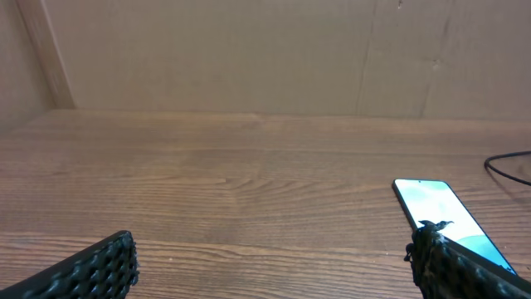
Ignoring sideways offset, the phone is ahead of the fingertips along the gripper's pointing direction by twenty-one centimetres.
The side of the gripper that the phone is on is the right.
